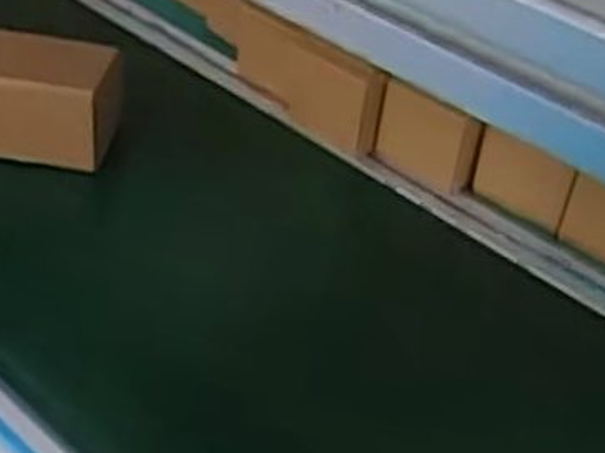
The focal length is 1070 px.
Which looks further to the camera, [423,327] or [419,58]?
[423,327]

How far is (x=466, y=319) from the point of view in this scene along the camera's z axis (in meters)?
0.889

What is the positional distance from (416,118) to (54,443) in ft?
1.544

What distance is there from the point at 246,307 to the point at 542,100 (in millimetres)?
685

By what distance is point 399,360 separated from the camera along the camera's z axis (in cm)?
90.0

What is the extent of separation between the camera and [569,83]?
31.8 cm

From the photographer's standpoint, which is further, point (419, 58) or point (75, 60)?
point (75, 60)

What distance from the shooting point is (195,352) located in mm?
988

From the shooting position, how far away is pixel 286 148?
1.061 m

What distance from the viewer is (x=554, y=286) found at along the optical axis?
35.03 inches

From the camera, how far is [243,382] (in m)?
0.979

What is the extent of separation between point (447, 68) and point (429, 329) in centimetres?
57.4

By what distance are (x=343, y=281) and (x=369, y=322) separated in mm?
59

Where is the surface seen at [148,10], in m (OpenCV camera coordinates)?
(-0.173, -0.238, 1.211)

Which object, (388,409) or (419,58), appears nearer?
(419,58)

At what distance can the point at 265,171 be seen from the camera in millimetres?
1012

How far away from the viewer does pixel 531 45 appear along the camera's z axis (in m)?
0.322

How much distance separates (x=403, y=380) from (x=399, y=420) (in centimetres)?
4.1

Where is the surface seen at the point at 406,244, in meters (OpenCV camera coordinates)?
(0.091, 0.018, 0.956)

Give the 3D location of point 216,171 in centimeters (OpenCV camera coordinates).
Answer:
(-8.1, -4.9, 100.0)

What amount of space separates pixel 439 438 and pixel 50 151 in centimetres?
42.5
